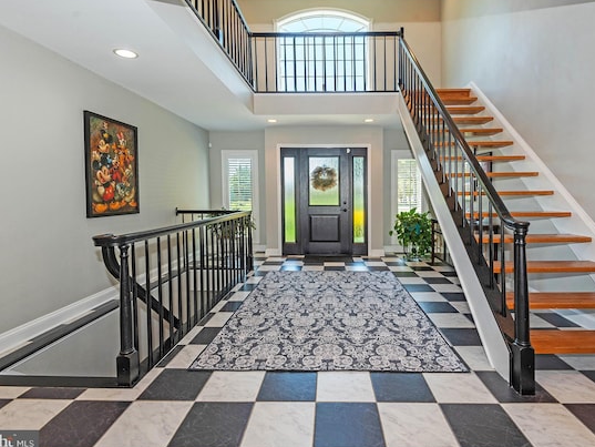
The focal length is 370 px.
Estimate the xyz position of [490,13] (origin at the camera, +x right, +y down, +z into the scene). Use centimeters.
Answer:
(256, -278, 483)

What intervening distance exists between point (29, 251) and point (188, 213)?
9.24 feet

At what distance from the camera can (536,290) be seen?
11.7ft

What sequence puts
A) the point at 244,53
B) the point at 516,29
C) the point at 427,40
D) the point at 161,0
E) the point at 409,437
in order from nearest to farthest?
the point at 409,437 → the point at 161,0 → the point at 516,29 → the point at 244,53 → the point at 427,40

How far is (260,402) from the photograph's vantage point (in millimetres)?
1983

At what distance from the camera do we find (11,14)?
8.55ft

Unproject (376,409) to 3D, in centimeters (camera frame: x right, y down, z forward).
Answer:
(40, 94, 187)

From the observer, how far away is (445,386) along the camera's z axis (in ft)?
6.78

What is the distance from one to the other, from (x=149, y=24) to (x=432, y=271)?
4327 mm

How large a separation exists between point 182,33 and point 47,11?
0.86 m

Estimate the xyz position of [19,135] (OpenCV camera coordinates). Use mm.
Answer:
(-2084, -659, 2940)

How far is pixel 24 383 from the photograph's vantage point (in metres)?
2.23

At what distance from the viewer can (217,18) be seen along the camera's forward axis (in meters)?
4.15

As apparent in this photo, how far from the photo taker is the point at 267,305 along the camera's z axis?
368cm

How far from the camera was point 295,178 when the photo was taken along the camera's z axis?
667cm

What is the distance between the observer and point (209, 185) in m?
7.27

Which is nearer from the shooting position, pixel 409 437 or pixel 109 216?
pixel 409 437

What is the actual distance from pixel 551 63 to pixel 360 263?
357 centimetres

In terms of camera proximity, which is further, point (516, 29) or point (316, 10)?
point (316, 10)

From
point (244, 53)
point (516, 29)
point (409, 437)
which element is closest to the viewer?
point (409, 437)

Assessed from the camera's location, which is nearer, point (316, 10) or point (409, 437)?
point (409, 437)

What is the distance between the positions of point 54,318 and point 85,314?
0.37m

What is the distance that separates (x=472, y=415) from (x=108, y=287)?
3.76 m
